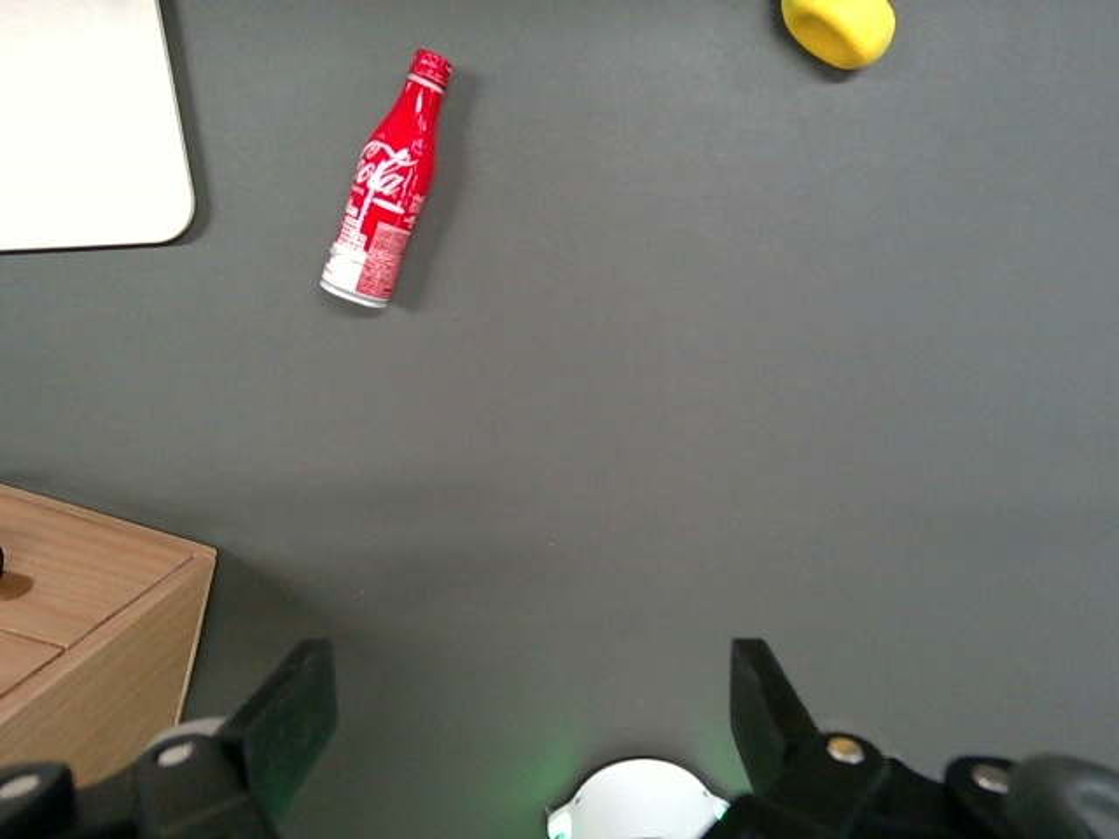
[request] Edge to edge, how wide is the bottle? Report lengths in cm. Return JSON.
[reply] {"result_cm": 5.2}
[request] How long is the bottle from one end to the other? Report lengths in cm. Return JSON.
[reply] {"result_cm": 18.9}
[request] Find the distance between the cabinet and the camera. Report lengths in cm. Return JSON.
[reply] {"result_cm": 45.1}
